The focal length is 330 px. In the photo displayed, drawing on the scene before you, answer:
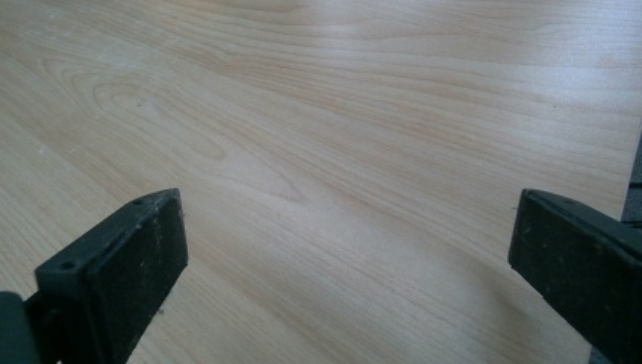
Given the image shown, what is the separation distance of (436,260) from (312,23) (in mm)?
175

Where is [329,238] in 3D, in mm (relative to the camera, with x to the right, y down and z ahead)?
(4, 21, 124)

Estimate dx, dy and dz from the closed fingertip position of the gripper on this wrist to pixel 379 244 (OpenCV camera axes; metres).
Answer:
(0.013, 0.014, 0.007)

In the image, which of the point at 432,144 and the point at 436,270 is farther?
the point at 432,144

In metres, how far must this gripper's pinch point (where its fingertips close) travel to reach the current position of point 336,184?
0.03

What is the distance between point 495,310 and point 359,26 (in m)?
0.18

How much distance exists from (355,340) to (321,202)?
0.05 m

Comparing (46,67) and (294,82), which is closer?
(294,82)

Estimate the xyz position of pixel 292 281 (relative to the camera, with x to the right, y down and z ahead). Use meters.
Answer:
(-0.009, 0.035, 0.117)

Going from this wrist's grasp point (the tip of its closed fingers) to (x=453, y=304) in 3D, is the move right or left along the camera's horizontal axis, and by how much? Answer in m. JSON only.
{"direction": "right", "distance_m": 0.034}

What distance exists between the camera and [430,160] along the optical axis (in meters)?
0.14

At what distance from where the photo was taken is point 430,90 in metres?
0.16

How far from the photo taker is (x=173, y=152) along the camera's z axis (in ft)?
0.55

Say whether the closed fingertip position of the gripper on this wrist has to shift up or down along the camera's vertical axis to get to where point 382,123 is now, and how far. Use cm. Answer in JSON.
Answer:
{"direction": "up", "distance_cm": 3.6}

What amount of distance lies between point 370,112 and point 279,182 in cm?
5.6

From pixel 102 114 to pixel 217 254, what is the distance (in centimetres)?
13.2

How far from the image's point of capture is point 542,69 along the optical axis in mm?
159

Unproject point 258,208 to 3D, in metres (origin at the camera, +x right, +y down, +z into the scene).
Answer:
(-0.026, 0.011, 0.138)

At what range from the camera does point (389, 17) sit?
0.680 ft

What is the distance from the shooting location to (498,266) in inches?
4.27

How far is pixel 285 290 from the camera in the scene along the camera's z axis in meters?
0.12

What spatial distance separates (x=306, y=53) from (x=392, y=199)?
4.52 inches

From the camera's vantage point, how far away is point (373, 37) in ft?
0.65

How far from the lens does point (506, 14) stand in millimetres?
189

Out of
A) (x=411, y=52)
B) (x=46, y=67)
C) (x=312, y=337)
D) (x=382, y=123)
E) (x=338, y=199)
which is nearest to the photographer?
(x=312, y=337)

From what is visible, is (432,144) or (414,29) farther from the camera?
(414,29)

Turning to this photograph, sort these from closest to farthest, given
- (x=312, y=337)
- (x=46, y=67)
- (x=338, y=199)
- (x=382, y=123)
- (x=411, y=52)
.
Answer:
1. (x=312, y=337)
2. (x=338, y=199)
3. (x=382, y=123)
4. (x=411, y=52)
5. (x=46, y=67)
